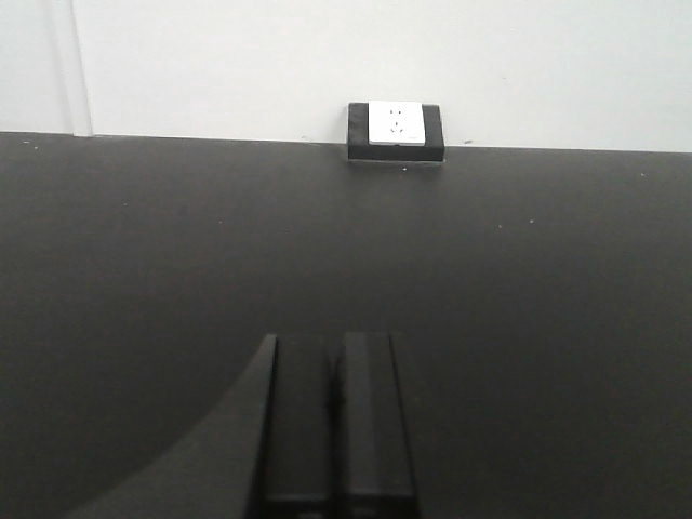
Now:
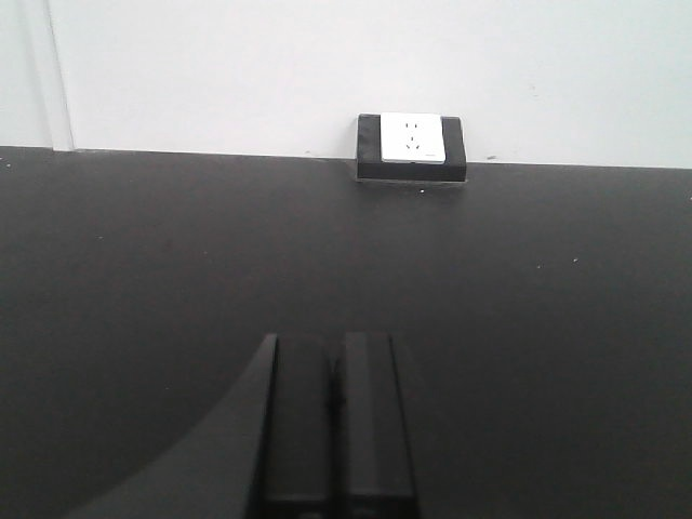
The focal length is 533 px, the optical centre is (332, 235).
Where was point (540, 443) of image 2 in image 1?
[483, 347]
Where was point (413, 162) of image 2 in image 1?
[397, 144]
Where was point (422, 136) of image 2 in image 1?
[405, 121]
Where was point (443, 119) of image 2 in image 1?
[424, 106]
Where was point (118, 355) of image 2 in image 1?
[150, 290]
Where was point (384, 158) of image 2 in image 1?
[371, 141]
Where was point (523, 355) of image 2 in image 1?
[478, 290]
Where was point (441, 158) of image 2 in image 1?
[422, 140]
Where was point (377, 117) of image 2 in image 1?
[365, 105]
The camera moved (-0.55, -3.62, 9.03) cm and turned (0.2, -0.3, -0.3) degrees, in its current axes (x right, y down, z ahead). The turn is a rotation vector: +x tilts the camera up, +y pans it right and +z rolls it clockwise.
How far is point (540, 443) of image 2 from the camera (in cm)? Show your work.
Match in image 1: (483, 347)
Lens distortion: small
With the camera's turn undone = (483, 347) rotated by (-0.2, 0.3, 0.3) degrees = (486, 350)
Parallax in y = 350 − 443 = -93 px
Pixels from centre = 350 − 235 = 115 px
Depth = (focal length × move down − pixels from centre × move ahead) / parallax = (533 × (-3.62) − 115 × 9.03) / (-93) = (-1929.46 − 1038.45) / (-93) = -2967.91 / (-93) = 31.9 cm
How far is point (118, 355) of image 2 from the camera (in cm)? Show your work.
Match in image 1: (150, 290)
Lens distortion: small
With the camera's turn undone = (150, 290) rotated by (-0.2, 0.3, 0.3) degrees = (153, 291)
Parallax in y = 291 − 355 = -64 px
Pixels from centre = 291 − 235 = 56 px
Depth = (focal length × move down − pixels from centre × move ahead) / parallax = (533 × (-3.62) − 56 × 9.03) / (-64) = (-1929.46 − 505.68) / (-64) = -2435.14 / (-64) = 38.0 cm
